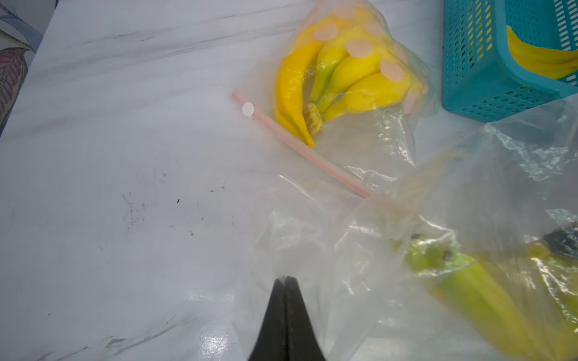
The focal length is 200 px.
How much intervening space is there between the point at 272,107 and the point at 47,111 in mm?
265

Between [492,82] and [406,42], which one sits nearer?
[492,82]

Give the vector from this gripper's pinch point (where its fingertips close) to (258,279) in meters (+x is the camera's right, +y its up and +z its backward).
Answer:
(-0.030, -0.055, -0.125)

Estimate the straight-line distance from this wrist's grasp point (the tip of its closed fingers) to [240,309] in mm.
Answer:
150

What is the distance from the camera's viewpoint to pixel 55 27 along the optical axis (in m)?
0.264

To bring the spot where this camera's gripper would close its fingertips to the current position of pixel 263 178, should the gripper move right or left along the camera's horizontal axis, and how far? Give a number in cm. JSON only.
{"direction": "left", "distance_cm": 2.7}

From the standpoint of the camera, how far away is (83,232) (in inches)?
8.42

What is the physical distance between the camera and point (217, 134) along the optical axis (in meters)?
0.251

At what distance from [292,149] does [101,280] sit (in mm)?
240

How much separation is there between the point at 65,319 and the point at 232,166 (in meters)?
0.211

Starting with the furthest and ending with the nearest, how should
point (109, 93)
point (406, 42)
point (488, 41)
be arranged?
point (406, 42) > point (109, 93) > point (488, 41)

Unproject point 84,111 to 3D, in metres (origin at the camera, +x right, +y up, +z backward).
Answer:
(-0.242, 0.072, -0.242)

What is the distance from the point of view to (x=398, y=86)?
0.193 m

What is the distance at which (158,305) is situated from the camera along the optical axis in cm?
20.5

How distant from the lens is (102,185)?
226mm

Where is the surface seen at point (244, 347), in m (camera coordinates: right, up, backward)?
(-0.042, -0.163, -0.205)

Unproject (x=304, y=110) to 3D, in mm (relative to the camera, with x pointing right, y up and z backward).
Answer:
(21, 68, -228)

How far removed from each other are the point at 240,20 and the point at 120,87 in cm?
18.2

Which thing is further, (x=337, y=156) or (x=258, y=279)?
(x=337, y=156)

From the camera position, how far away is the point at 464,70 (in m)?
0.256

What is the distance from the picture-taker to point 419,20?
332 millimetres

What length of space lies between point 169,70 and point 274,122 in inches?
6.04

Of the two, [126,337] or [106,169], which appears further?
[106,169]

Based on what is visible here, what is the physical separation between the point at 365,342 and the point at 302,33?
0.315 metres

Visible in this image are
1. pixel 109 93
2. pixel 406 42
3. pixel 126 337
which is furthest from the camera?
pixel 406 42

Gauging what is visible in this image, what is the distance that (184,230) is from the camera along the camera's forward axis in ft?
0.733

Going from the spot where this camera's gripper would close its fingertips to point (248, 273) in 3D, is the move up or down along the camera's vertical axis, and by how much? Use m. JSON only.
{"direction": "down", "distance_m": 0.049}
